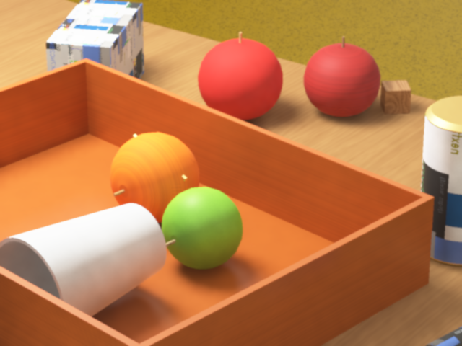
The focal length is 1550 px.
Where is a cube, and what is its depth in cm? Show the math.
Pixel: (395, 97)
Edges: (395, 81), (395, 113)
Size in the image = 113 - 81 = 32 px
Physical size ≈ 3.2 cm
Depth = focal length × physical size / size in the image = 1550 × 3.2 / 32 = 155.0 cm
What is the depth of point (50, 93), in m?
1.389
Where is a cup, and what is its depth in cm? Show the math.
Pixel: (89, 256)
Edges: (73, 219), (98, 310)
Size in the image = √((98 - 73)² + (310 - 219)²) = 94 px
Physical size ≈ 6.9 cm
Depth = focal length × physical size / size in the image = 1550 × 6.9 / 94 = 113.8 cm
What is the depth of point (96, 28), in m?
1.482
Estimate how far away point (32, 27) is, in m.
1.700
